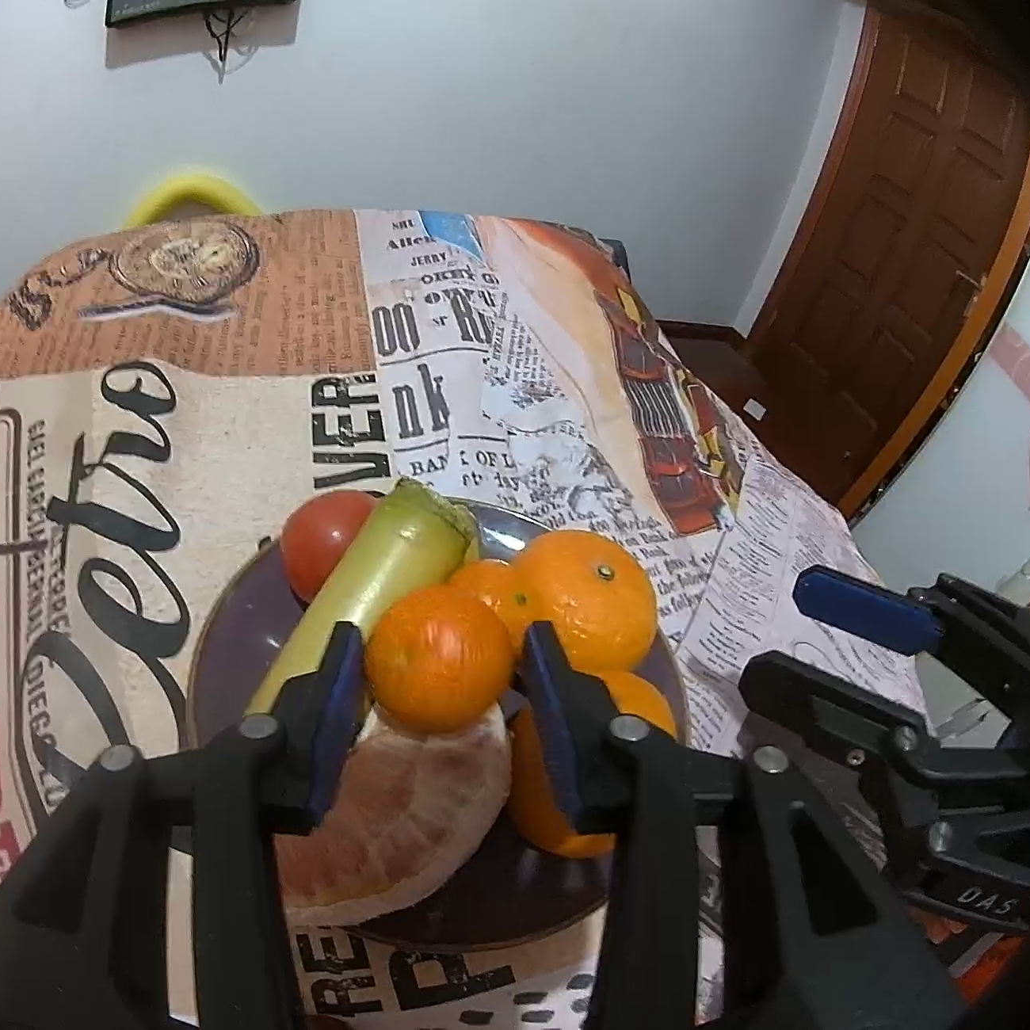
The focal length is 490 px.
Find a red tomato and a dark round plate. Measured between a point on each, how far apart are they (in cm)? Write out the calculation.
Red tomato: at (319, 531), depth ≈ 17.3 cm
Dark round plate: at (513, 892), depth ≈ 12.4 cm
Offset in the image plane ≈ 13.7 cm
Depth offset = 17.3 − 12.4 = 4.9 cm
Distance = √(offset in the image plane² + depth offset²) = √(13.7² + 4.9²) = 14.5 cm
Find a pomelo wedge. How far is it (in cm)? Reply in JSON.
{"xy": [416, 806], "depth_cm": 10.6}
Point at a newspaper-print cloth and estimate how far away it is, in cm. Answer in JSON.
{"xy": [169, 384], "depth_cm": 25.3}
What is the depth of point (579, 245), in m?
0.443
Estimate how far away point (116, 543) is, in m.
0.190
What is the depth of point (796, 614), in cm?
22.9
